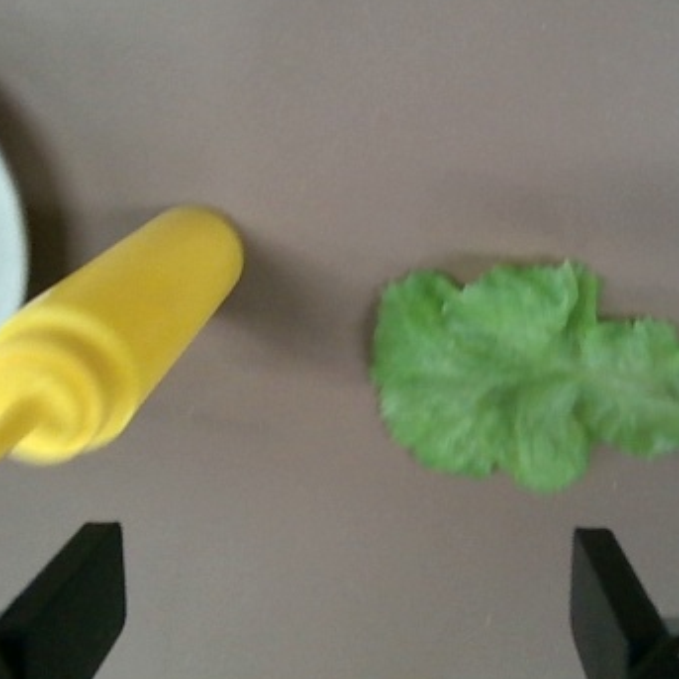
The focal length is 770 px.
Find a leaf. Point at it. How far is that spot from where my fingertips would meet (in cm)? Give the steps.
Where the fingertips would meet: pixel (354, 545), depth ~ 16.4 cm
Leaf: pixel (539, 377), depth ~ 35.5 cm
Forward = object depth - fingertip depth = 35.5 - 16.4 = 19.1 cm
Right of the fingertips ~ 7.3 cm
Down from the fingertips ~ -0.9 cm
Straight-line distance = sqrt(forward**2 + right**2 + down**2) = sqrt(19.1**2 + 7.3**2 + (-0.9)**2) = 20.5 cm
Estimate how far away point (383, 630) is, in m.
0.418
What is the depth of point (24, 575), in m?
0.426
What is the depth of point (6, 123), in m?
0.347
